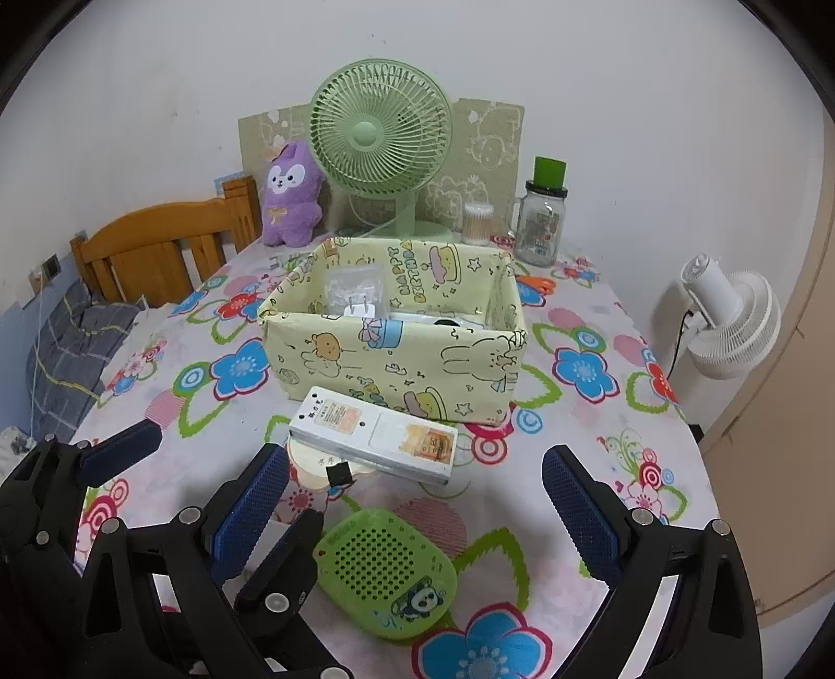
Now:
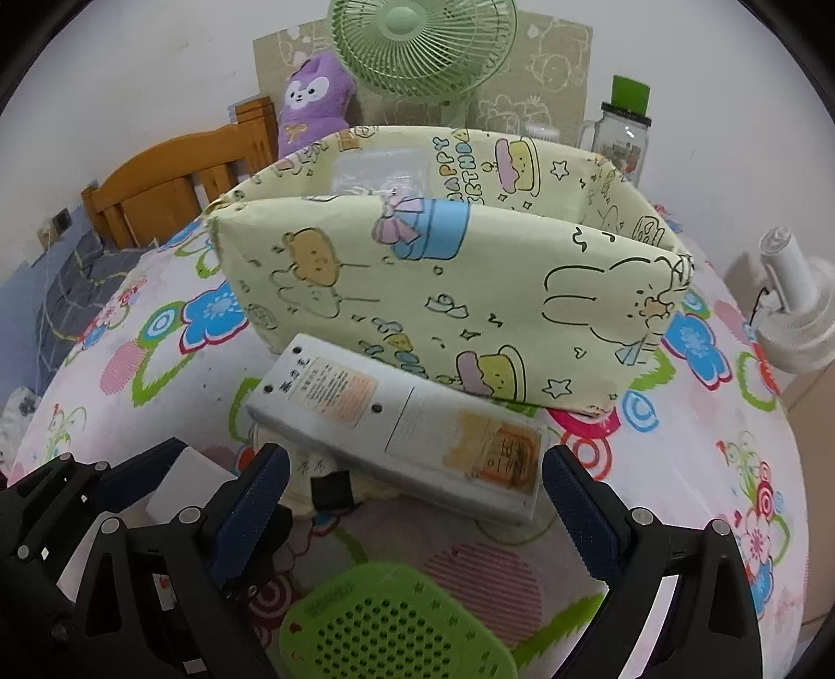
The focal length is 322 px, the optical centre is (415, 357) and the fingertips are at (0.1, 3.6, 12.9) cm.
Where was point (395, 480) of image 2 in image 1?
[374, 459]
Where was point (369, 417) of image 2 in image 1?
[358, 429]
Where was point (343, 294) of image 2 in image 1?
[342, 364]
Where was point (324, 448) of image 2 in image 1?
[336, 446]
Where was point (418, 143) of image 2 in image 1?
[377, 251]
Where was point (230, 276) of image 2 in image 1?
[271, 351]
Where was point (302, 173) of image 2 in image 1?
[304, 280]
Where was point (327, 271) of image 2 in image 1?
[334, 353]
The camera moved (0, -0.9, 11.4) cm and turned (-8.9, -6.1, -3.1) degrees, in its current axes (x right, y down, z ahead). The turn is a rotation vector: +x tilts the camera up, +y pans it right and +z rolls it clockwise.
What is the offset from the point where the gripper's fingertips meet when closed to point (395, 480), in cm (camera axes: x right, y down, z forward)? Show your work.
Match in image 1: (374, 459)
Lens distortion: small
Without the rotation = (374, 459) rotated by (8.9, 6.1, 3.1) degrees = (405, 404)
Shift in y = 404 − 480 = -76 px
Pixels from centre = 404 − 357 = 47 px
Depth = (focal length × move down − pixels from centre × move ahead) / shift = (322 × (-0.9) − 47 × 11.4) / (-76) = (-289.8 − 535.8) / (-76) = -825.6 / (-76) = 10.9 cm
Right of the camera ≈ -0.7 cm
Down from the camera ≈ 4.4 cm
From the fingertips = (right, down, depth) − fingertips = (-0.7, 4.4, 10.9) − (0.1, 3.6, 12.9) = (-0.8, 0.8, -2.0) cm
If I closed now, would that point be between the fingertips? yes
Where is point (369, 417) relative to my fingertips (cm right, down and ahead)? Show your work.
Match in image 1: (358, 429)
Lens distortion: small
Without the rotation = (358, 429) rotated by (8.9, 6.1, 3.1) degrees = (391, 375)
Shift in y = 375 − 417 = -42 px
Pixels from centre = 375 − 357 = 18 px
Depth = (focal length × move down − pixels from centre × move ahead) / shift = (322 × (-0.9) − 18 × 11.4) / (-42) = (-289.8 − 205.2) / (-42) = -495 / (-42) = 11.8 cm
Right of the camera = (x − centre x) × depth / focal length = (369 − 415) × 11.8 / 322 = -1.7 cm
Down from the camera = (y − centre y) × depth / focal length = (417 − 357) × 11.8 / 322 = 2.2 cm
From the fingertips = (right, down, depth) − fingertips = (-1.7, 2.2, 11.8) − (0.1, 3.6, 12.9) = (-1.8, -1.4, -1.1) cm
If I closed now, would that point be between the fingertips? maybe
